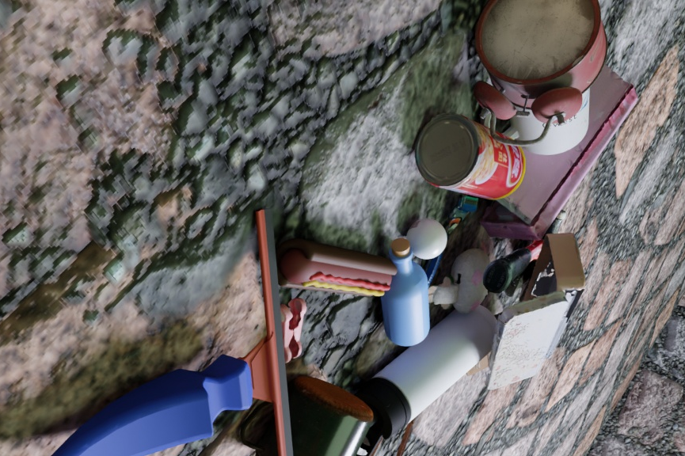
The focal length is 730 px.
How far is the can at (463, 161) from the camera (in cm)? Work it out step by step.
Edge pixels: (417, 136), (519, 186)
Physical size ≈ 10.8 cm
Size in the image = √((519 − 417)² + (186 − 136)²) = 114 px
Depth = focal length × physical size / size in the image = 730 × 10.8 / 114 = 69.2 cm
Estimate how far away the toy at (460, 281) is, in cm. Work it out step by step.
Edge pixels: (483, 250), (435, 304)
Physical size ≈ 8.6 cm
Size in the image = √((483 − 435)² + (304 − 250)²) = 72 px
Depth = focal length × physical size / size in the image = 730 × 8.6 / 72 = 87.2 cm
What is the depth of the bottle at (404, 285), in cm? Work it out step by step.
Edge pixels: (403, 237), (406, 347)
Physical size ≈ 10.9 cm
Size in the image = √((406 − 403)² + (347 − 237)²) = 110 px
Depth = focal length × physical size / size in the image = 730 × 10.9 / 110 = 72.3 cm
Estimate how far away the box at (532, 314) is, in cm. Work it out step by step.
Edge pixels: (573, 233), (494, 389)
Physical size ≈ 20.5 cm
Size in the image = √((573 − 494)² + (389 − 233)²) = 175 px
Depth = focal length × physical size / size in the image = 730 × 20.5 / 175 = 85.5 cm
